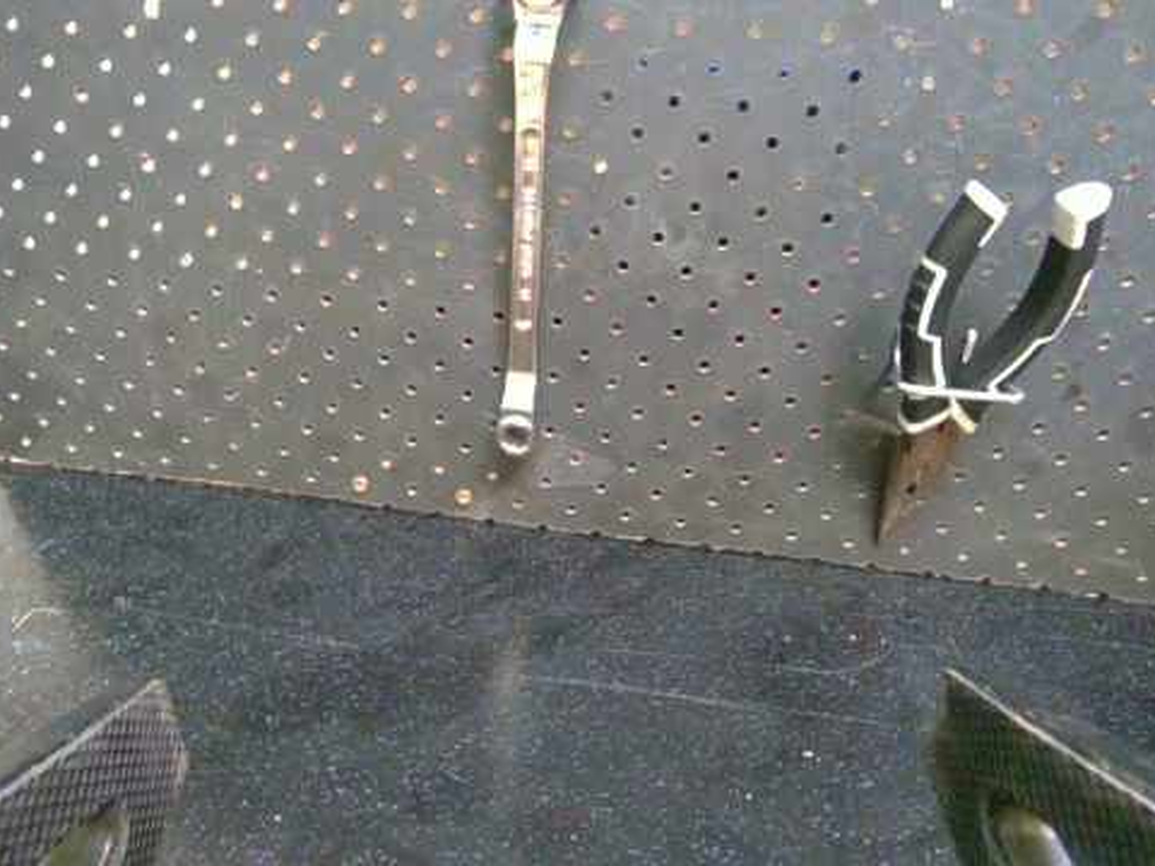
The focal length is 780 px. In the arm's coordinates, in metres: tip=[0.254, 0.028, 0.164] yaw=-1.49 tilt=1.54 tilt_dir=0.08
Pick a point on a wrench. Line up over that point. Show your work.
Wrench: at (525, 229)
Spot straight below the gripper: below the image
Offset right in the image ≈ -0.021 m
Offset up in the image ≈ 0.250 m
Image right, in the arm's axes = (cos(yaw), sin(yaw)) = (cos(-1.49), sin(-1.49)) = (0.081, -0.997)
Image up, in the arm's axes = (-sin(yaw), cos(yaw)) = (0.997, 0.081)
Move = offset right · image right + offset up · image up = -0.021 · (0.081, -0.997) + 0.250 · (0.997, 0.081) = (0.248, 0.041) m
New position = tip + move = (0.254, 0.028) + (0.248, 0.041) = (0.502, 0.069) m
Length of the move = √(0.248² + 0.041²) = 0.251 m
Already lined up (within 0.02 m)? 0.251 ≥ 0.02, so no
